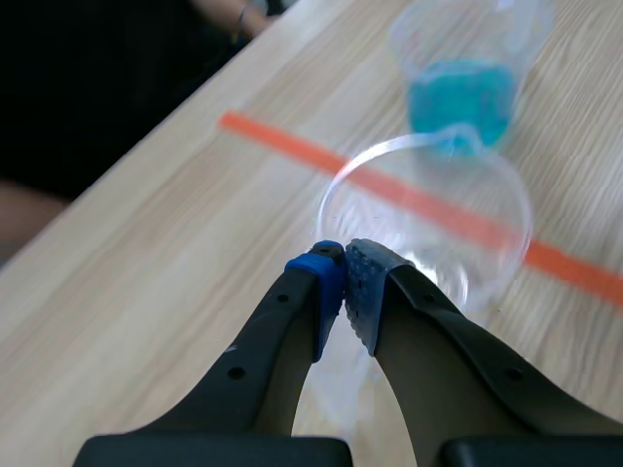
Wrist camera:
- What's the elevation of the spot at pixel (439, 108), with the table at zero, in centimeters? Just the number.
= 4.6
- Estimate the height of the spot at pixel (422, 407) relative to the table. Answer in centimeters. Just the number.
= 14.0
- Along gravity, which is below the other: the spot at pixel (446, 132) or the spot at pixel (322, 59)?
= spot at pixel (322, 59)
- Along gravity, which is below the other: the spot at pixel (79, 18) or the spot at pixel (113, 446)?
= spot at pixel (79, 18)
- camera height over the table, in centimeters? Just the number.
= 23.5
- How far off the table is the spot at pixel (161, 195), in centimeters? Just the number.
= 0.0
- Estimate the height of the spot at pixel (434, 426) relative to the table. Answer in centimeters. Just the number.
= 14.4
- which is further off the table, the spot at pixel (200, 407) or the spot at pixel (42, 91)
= spot at pixel (200, 407)
